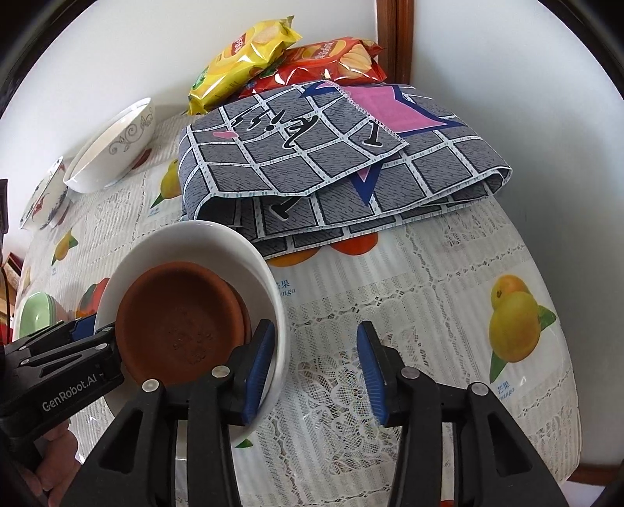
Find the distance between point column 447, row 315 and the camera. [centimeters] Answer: 13.8
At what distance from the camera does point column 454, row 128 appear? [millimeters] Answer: 157
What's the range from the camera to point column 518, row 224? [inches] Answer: 10.2
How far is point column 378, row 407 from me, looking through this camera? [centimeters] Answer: 6.9
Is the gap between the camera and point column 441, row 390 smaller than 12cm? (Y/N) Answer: Y.
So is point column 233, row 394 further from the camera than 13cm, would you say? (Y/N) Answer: N.
